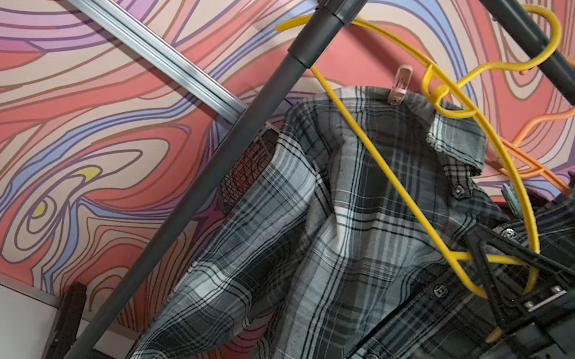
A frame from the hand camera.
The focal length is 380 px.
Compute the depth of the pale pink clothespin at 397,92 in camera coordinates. 44.9cm
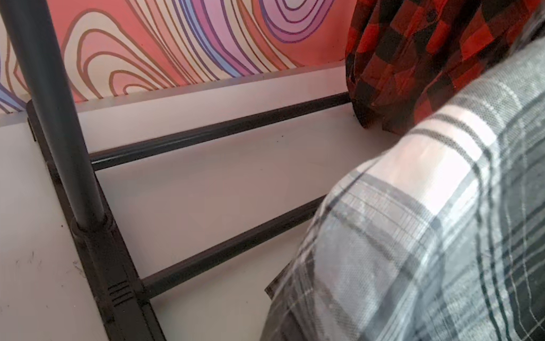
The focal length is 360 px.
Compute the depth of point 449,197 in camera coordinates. 7.4cm
